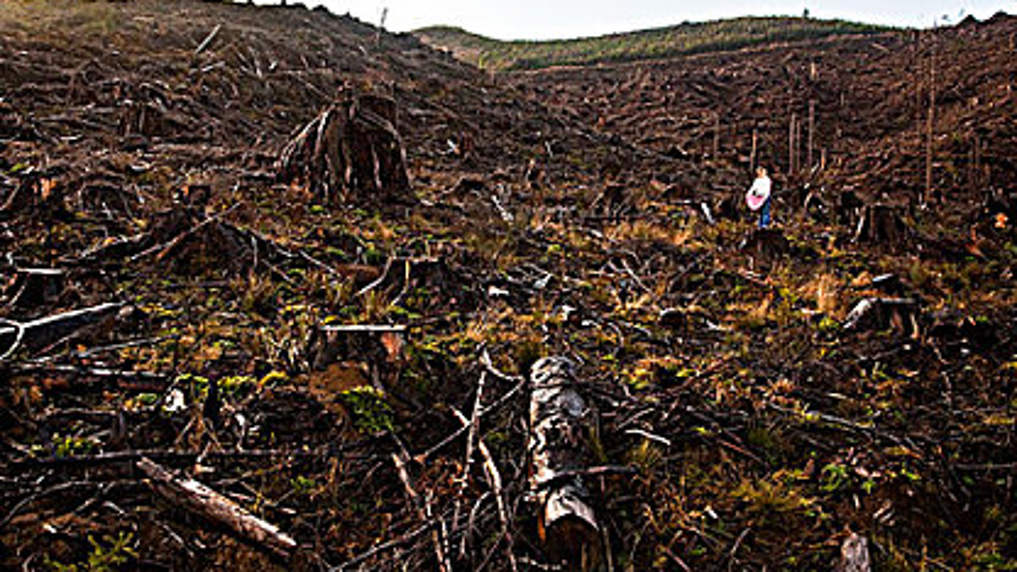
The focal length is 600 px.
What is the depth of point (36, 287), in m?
4.066
